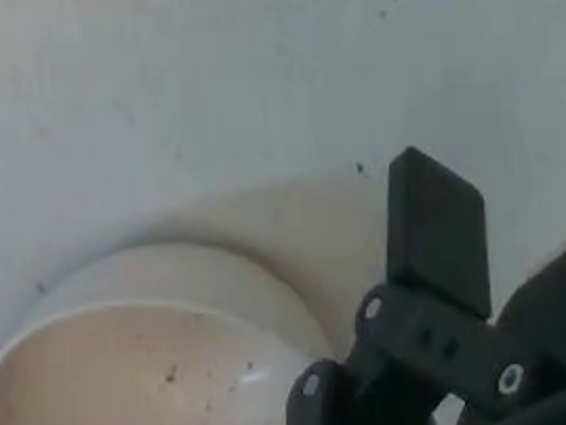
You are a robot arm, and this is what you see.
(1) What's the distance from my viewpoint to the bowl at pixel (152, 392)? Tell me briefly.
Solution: The depth is 0.483 metres.
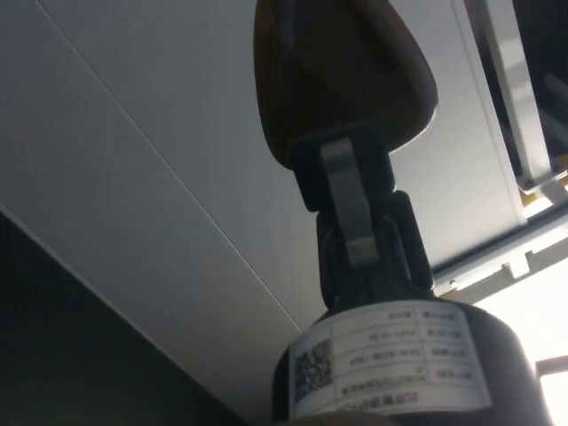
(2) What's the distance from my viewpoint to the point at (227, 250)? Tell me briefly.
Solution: The depth is 1.628 metres.
